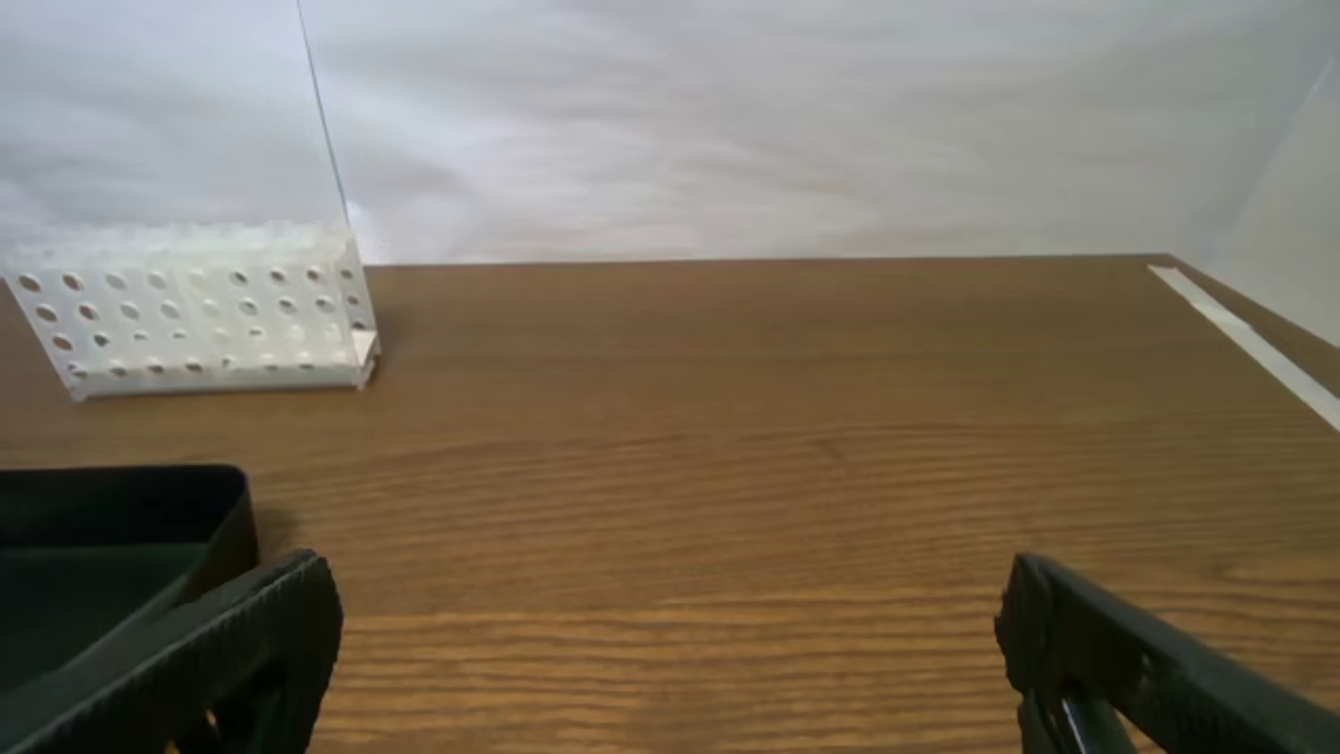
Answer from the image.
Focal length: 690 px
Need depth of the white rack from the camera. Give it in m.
0.405
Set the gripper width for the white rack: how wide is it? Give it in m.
0.103
